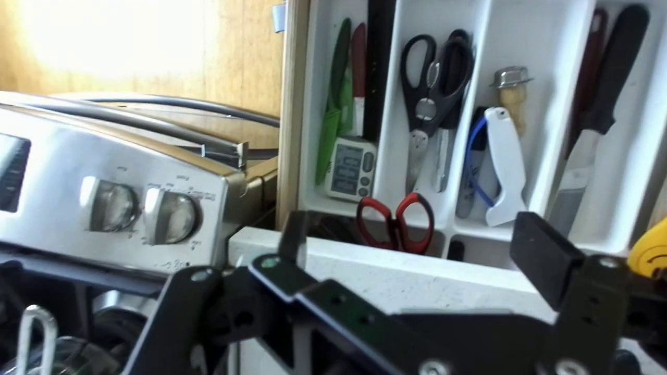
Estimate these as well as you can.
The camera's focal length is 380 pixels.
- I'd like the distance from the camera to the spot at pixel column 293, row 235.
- Estimated at 5.3 inches.
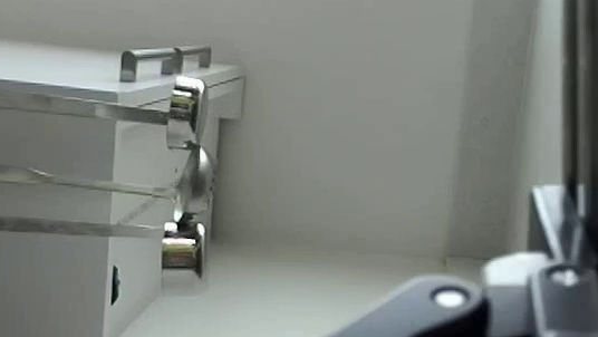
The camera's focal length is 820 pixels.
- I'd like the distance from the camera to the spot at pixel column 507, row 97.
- Estimated at 57.1 inches.
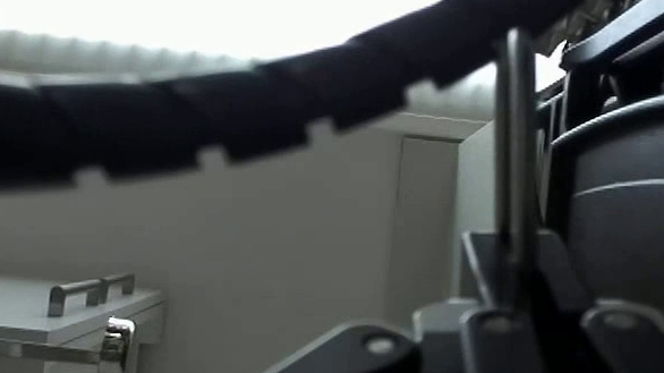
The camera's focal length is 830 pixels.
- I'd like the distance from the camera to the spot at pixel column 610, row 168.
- Estimated at 18.4 inches.
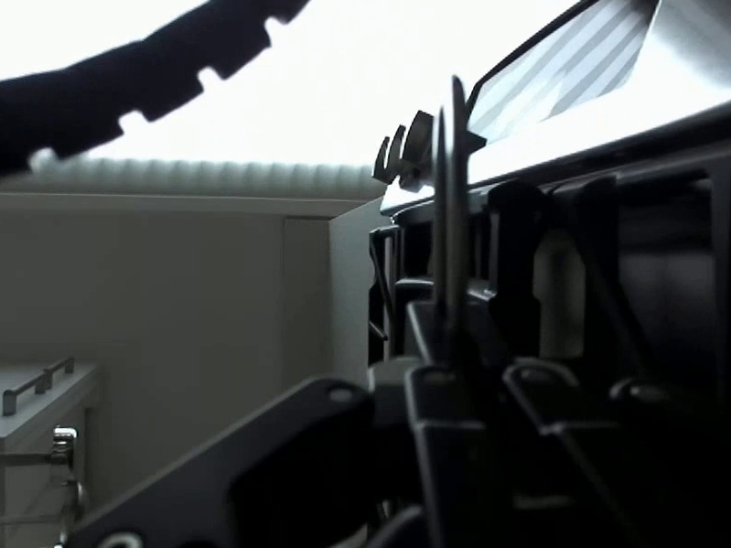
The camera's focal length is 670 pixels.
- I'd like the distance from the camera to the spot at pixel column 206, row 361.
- Estimated at 59.4 inches.
